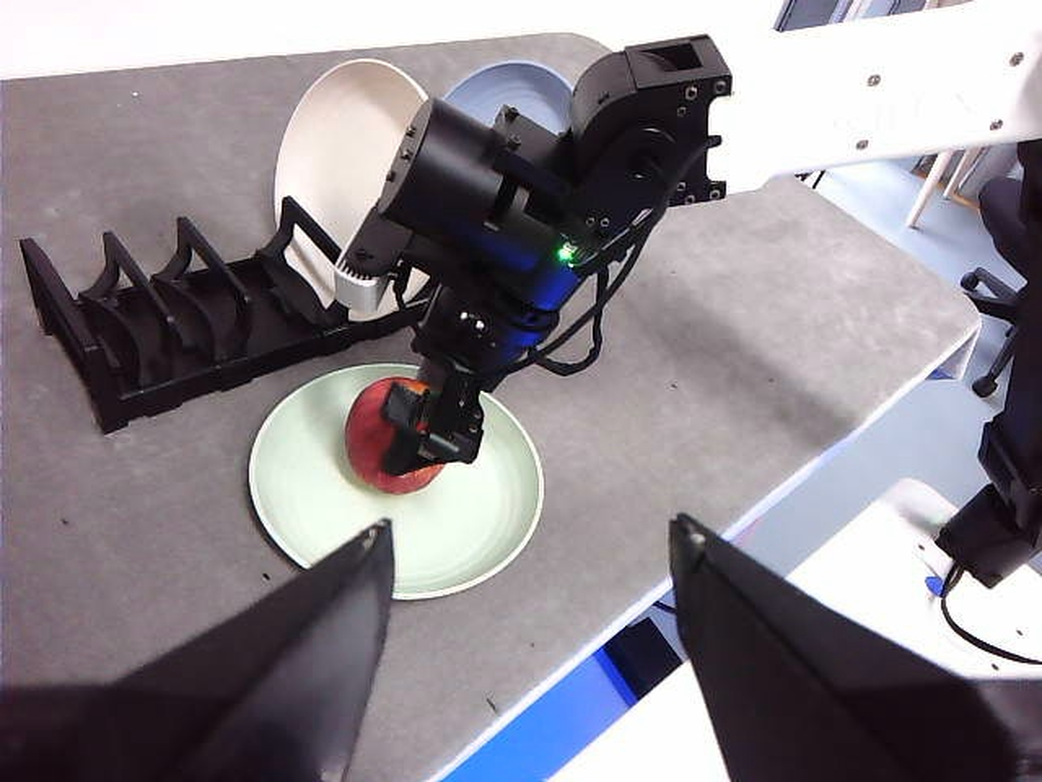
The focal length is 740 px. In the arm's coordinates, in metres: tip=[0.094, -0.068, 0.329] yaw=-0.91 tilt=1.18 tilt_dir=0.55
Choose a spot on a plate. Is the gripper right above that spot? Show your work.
Plate: at (474, 522)
Spot straight below the gripper: below the image
Error right in the image ≈ 0.038 m
Error up in the image ≈ 0.231 m
Image right, in the arm's axes = (cos(yaw), sin(yaw)) = (cos(-0.91), sin(-0.91)) = (0.614, -0.790)
Image up, in the arm's axes = (-sin(yaw), cos(yaw)) = (0.790, 0.614)
Move = error right × image right + error up × image up = 0.038 × (0.614, -0.790) + 0.231 × (0.790, 0.614) = (0.206, 0.112) m
New position = tip + move = (0.094, -0.068) + (0.206, 0.112) = (0.300, 0.044) m
Length of the move = √(0.206² + 0.112²) = 0.234 m
Lined up (within 0.02 m)? 0.234 ≥ 0.02, so no
